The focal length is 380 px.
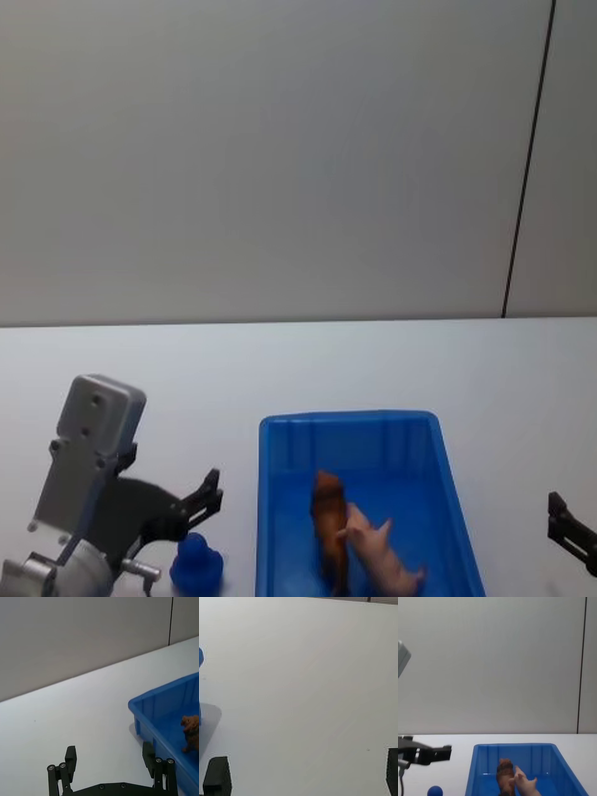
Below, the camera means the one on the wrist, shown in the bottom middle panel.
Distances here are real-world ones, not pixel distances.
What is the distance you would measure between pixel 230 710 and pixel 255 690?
0.118 ft

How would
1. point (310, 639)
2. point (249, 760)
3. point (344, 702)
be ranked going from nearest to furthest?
point (249, 760) < point (344, 702) < point (310, 639)

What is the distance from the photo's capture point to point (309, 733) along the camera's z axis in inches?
13.41

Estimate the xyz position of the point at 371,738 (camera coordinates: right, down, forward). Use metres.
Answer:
(0.065, 0.036, 0.337)

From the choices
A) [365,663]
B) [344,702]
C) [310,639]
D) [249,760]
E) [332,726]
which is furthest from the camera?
[310,639]

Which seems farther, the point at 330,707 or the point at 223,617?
the point at 223,617

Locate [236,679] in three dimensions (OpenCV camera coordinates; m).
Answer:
(-0.065, -0.018, 0.396)

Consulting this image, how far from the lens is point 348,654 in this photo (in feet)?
1.424

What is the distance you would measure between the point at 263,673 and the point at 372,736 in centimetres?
13.6

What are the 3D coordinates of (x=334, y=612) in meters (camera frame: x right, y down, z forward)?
(0.049, -0.115, 0.511)

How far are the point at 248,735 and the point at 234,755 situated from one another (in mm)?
25

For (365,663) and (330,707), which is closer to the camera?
(330,707)

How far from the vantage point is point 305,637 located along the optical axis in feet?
1.509

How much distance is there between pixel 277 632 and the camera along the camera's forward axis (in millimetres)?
467

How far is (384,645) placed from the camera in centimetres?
44.9

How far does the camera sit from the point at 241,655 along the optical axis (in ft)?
1.410

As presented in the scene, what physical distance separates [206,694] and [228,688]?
0.023 m

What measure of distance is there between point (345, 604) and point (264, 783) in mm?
318

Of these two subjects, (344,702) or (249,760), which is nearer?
(249,760)

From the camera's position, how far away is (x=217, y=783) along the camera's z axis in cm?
15.9

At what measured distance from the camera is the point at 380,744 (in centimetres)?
33.2

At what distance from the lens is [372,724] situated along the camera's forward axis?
1.147ft

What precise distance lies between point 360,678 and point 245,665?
12.6cm
